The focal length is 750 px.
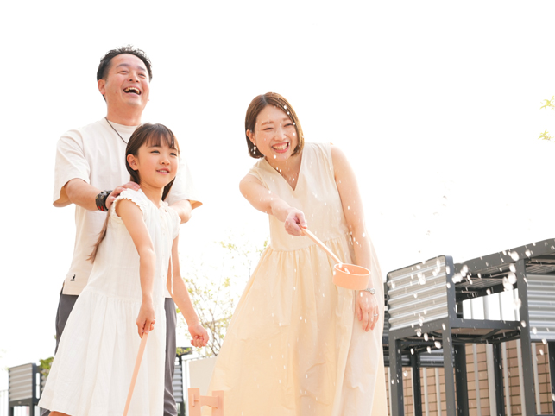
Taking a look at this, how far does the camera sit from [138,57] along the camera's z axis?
2833 millimetres

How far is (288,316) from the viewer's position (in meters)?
2.64

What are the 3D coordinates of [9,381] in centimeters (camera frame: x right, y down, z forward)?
(-277, 180, 789)

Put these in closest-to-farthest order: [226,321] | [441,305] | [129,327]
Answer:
[129,327] → [441,305] → [226,321]

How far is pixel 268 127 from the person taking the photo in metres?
2.74

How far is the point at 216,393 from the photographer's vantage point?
2.34 m

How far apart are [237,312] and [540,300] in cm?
151

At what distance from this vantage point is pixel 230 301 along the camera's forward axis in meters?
6.58

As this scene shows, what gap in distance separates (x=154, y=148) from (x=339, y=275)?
0.72 metres

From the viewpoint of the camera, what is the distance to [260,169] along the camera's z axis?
9.26 feet

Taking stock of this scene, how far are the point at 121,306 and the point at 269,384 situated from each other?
25.6 inches

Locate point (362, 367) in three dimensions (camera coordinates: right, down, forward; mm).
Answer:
(285, 537, 2503)

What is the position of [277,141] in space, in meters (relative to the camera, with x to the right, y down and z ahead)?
(0.00, -0.24, 2.72)

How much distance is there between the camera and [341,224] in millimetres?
2731

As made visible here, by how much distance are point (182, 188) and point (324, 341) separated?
0.76 meters

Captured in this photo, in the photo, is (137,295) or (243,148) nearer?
(137,295)

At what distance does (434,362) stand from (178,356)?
9.29 feet

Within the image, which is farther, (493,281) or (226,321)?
(226,321)

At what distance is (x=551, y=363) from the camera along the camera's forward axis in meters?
3.55

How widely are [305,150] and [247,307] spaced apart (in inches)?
24.4

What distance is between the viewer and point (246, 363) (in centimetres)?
268

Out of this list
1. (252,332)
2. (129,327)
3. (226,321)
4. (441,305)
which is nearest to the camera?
(129,327)

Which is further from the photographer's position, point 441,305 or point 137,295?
point 441,305
